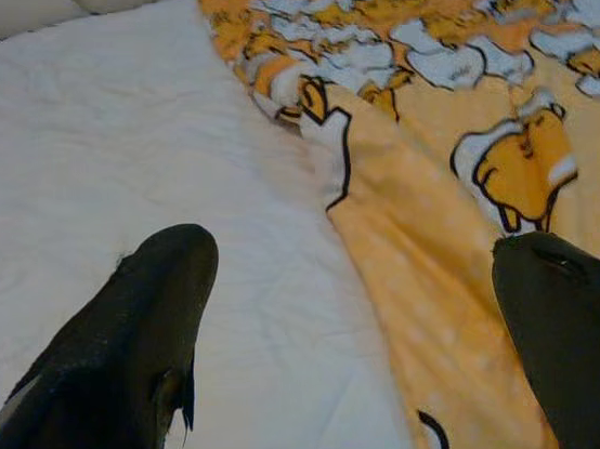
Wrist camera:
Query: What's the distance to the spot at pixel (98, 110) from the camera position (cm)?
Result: Approximately 64.5 centimetres
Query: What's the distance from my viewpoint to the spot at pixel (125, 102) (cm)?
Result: Approximately 65.3 centimetres
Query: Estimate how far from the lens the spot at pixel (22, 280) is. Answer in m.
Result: Approximately 0.407 metres
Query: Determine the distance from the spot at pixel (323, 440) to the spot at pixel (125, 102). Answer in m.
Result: Approximately 0.558 metres
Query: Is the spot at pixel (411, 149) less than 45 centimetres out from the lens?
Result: Yep
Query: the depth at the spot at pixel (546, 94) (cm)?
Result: Approximately 47.3 centimetres
